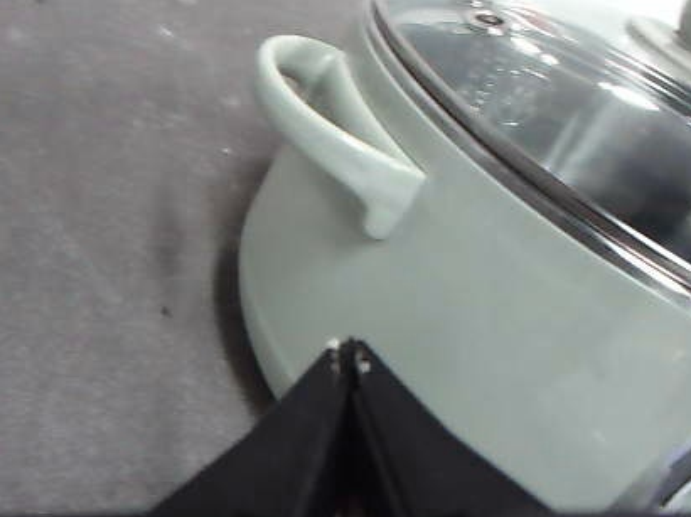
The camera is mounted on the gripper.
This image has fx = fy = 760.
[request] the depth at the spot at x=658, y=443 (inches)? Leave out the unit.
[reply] 7.7
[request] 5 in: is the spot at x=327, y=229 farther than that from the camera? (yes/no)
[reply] Yes
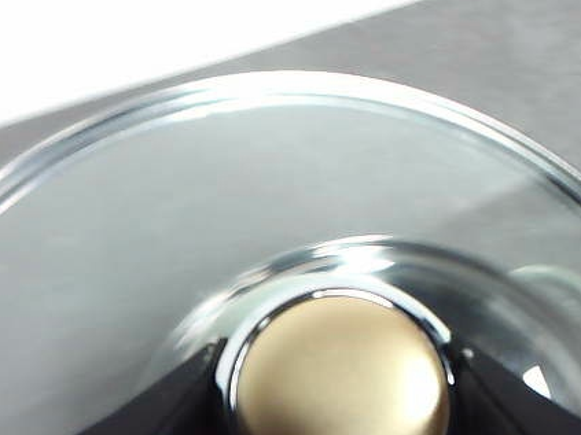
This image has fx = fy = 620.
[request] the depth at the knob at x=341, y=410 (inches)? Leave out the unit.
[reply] 3.9
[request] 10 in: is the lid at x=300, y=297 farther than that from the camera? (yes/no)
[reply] No
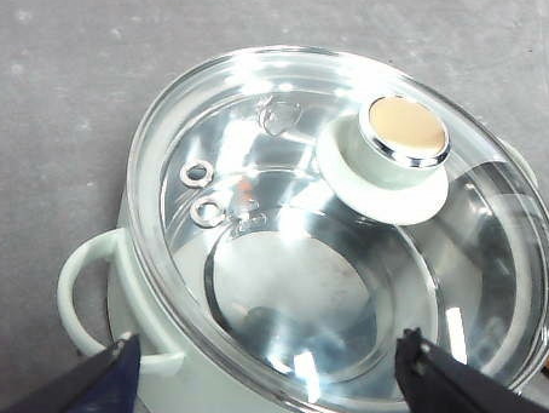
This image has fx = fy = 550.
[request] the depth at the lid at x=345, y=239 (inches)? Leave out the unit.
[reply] 16.4
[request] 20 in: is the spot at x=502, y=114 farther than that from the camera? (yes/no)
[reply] Yes
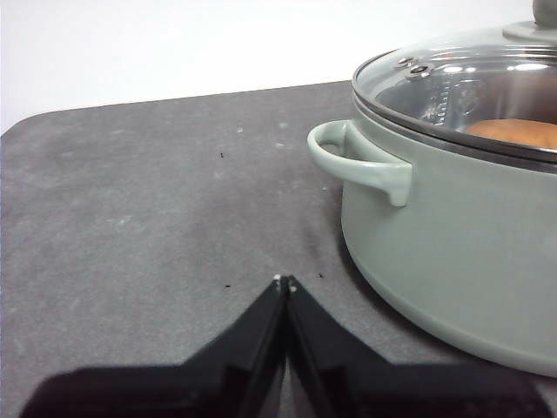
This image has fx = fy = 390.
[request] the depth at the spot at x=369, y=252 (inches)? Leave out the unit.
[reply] 10.1
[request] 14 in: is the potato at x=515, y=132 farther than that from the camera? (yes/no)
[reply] No
